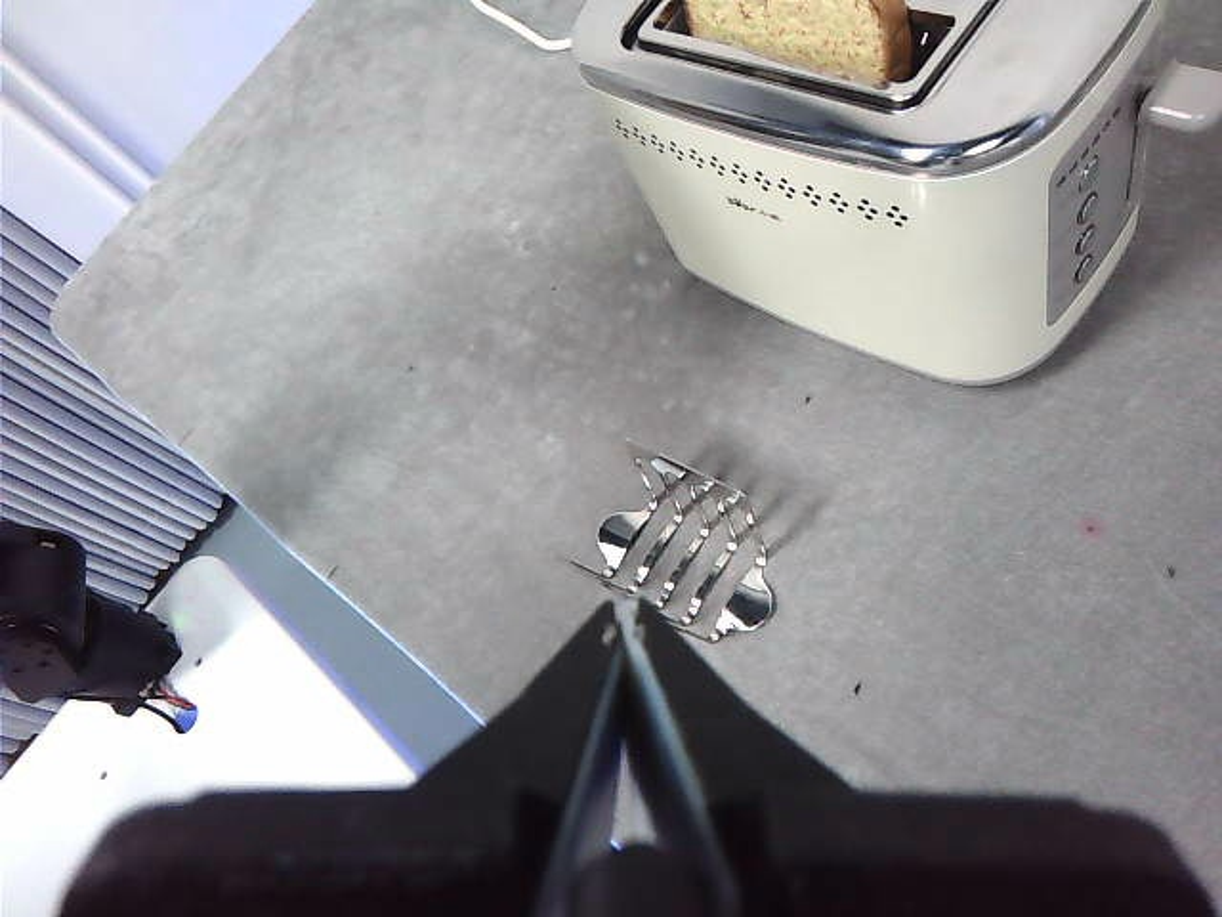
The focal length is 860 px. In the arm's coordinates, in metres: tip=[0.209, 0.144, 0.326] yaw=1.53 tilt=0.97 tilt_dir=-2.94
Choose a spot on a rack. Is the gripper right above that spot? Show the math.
Rack: at (688, 545)
Spot straight below the gripper: (860, 889)
Gap right in the picture: about -0.068 m
Gap up in the picture: about 0.171 m
Picture right, in the arm's axes = (cos(yaw), sin(yaw)) = (cos(1.53), sin(1.53)) = (0.041, 0.999)
Picture up, in the arm's axes = (-sin(yaw), cos(yaw)) = (-0.999, 0.041)
Move = gap right * picture right + gap up * picture up = -0.068 * (0.041, 0.999) + 0.171 * (-0.999, 0.041) = (-0.174, -0.061) m
Goal = tip + move = (0.209, 0.144) + (-0.174, -0.061) = (0.035, 0.083) m
Length of the move = sqrt((-0.174)^2 + (-0.061)^2) = 0.184 m
Lined up (within 0.02 m)? 0.184 >= 0.02, so no
